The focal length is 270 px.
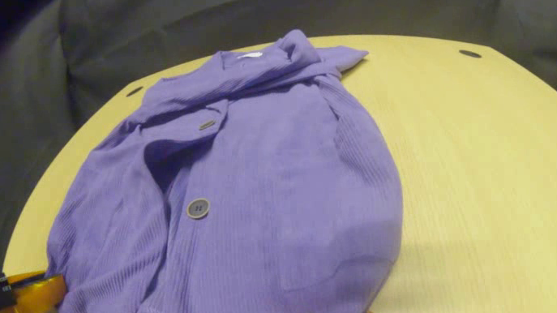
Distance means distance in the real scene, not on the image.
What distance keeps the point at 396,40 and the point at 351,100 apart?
0.41 meters

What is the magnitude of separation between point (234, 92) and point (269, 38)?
429 mm

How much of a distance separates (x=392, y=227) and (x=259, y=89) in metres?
0.26

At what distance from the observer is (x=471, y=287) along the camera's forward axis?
4.03 inches

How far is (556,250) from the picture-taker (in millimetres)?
93

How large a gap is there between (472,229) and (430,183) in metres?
0.05

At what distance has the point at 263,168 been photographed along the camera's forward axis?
219mm

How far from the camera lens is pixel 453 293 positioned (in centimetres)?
10.4

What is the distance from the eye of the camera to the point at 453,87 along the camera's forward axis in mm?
295

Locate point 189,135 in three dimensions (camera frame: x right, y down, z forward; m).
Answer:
(-0.102, -0.031, 0.287)

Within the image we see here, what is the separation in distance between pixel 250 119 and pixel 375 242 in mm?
207

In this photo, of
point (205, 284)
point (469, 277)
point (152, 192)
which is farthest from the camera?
point (152, 192)

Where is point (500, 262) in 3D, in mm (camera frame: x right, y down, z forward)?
(140, 70, 107)

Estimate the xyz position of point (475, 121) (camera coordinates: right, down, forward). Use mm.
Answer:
(210, -59, 227)

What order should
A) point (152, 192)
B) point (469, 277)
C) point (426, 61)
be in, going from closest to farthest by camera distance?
point (469, 277), point (152, 192), point (426, 61)

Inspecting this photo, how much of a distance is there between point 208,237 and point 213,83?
0.24 m

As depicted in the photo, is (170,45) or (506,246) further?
(170,45)

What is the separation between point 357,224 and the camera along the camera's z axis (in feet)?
0.49

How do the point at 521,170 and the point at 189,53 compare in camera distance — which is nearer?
the point at 521,170

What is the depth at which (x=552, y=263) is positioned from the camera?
8.8 cm

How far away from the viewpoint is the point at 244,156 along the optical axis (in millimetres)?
237

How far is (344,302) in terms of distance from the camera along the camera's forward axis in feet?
0.38

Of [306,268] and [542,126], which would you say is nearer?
[306,268]
